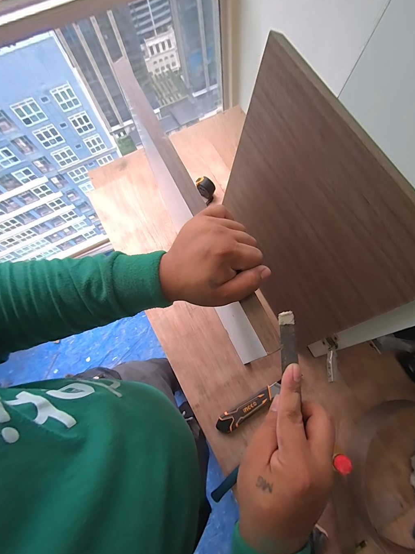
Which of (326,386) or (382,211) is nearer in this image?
(382,211)

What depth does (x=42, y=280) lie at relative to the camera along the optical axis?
283 millimetres

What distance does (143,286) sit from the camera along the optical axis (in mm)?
268

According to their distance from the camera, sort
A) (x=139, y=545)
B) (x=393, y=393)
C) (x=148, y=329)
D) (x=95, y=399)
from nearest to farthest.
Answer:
(x=139, y=545)
(x=95, y=399)
(x=393, y=393)
(x=148, y=329)

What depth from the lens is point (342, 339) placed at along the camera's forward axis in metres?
0.50

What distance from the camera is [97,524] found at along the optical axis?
0.533 feet

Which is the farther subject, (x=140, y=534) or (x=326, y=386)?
(x=326, y=386)

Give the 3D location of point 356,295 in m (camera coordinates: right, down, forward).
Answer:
(0.274, 0.039, 0.416)

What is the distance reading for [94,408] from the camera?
251mm

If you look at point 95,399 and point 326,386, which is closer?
point 95,399

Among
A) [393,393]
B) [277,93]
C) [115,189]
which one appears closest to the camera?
[277,93]

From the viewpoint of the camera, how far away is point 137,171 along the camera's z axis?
2.952ft

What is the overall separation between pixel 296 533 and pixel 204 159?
0.96 metres

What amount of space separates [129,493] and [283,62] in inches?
22.80

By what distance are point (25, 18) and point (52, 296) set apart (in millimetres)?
834

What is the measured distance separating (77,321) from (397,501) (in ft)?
2.65

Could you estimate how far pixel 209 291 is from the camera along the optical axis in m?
0.25

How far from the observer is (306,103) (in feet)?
1.31

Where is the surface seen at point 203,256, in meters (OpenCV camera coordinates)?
(-0.001, -0.016, 0.249)

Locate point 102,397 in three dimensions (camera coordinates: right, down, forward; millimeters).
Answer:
(-113, 137, 270)

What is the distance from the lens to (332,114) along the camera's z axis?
1.197 feet

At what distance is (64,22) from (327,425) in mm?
1066

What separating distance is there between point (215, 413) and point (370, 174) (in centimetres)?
60.2
